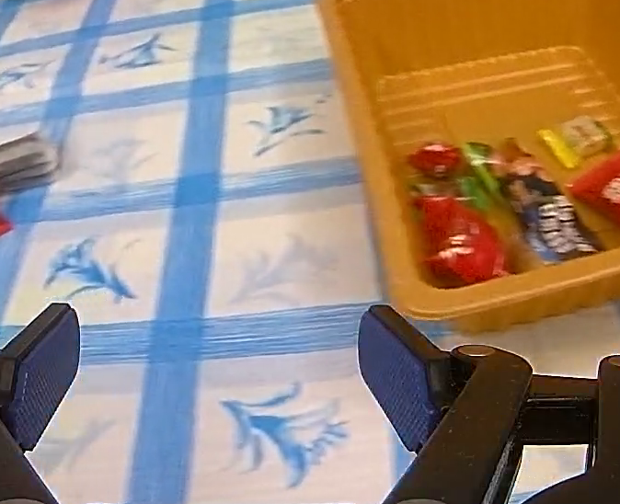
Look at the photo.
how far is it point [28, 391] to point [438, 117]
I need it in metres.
0.368 metres
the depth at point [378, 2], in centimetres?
43.1 centimetres
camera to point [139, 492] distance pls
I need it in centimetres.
28.6 centimetres
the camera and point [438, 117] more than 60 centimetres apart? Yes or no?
no
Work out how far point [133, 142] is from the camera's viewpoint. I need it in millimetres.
454 millimetres
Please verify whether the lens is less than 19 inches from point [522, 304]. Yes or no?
yes
